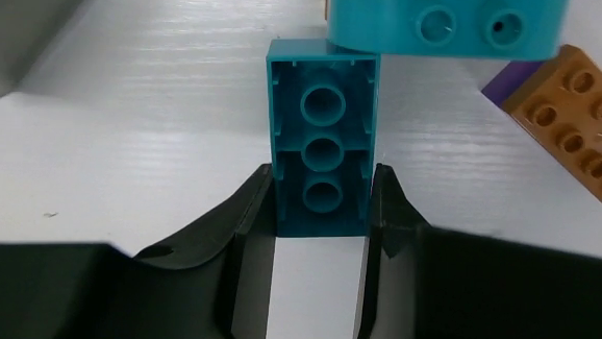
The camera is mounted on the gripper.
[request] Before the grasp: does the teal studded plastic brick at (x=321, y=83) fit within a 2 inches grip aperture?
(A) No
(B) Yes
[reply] (B)
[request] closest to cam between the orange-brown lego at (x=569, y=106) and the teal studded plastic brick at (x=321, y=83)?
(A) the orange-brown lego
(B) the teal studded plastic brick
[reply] (B)
